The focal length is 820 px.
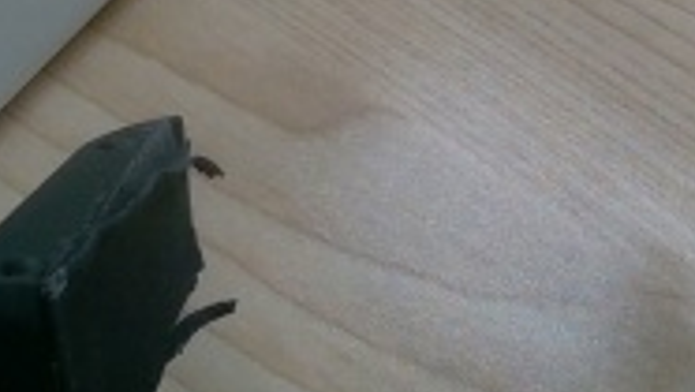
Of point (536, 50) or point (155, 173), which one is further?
point (536, 50)

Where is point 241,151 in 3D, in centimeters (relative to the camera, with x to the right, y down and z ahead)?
(-1.8, -0.8, 14.0)

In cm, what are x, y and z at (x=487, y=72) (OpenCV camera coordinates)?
(2.5, -2.2, 13.9)

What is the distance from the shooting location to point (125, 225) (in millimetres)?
80

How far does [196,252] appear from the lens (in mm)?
103

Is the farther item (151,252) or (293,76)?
(293,76)

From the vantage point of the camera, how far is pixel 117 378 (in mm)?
80

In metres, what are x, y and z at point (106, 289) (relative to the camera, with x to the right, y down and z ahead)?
(-0.022, 0.008, 0.077)

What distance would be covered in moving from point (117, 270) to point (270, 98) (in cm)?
6.8

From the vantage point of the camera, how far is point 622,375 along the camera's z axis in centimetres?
12.2

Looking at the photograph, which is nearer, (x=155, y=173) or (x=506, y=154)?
(x=155, y=173)

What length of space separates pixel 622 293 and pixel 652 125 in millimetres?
29

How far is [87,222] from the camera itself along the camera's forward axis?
0.250ft

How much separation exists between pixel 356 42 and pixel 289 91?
0.048ft

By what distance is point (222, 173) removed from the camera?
0.139 meters

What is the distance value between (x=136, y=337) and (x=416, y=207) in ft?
0.196

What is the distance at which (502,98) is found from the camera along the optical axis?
13.7 centimetres

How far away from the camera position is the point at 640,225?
0.128 metres

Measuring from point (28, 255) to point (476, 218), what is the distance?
0.253 feet

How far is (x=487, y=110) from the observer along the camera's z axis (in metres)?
0.137

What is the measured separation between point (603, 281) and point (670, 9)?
5.1 centimetres
